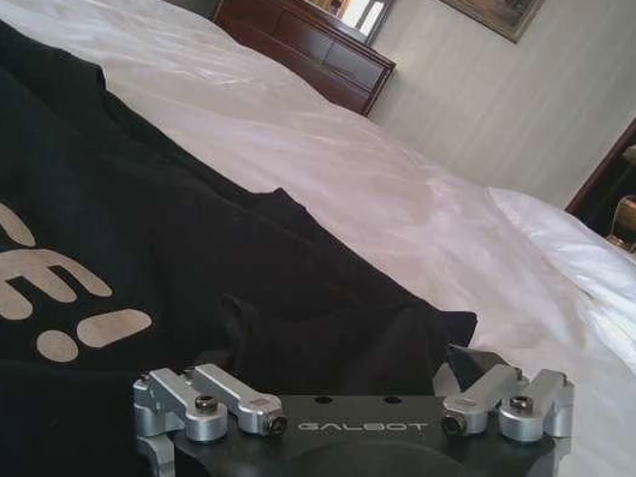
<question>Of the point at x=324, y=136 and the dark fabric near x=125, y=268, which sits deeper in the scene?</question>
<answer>My answer is the point at x=324, y=136.</answer>
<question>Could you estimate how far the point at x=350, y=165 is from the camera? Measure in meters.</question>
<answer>0.623 meters.</answer>
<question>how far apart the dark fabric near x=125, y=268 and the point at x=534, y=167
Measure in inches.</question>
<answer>Approximately 137.1 inches.</answer>
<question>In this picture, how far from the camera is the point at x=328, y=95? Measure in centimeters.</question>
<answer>The depth is 292.3 centimeters.</answer>
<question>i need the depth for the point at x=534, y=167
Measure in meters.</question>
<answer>Maybe 3.276 meters.</answer>
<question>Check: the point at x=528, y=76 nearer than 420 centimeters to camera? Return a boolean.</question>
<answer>true</answer>
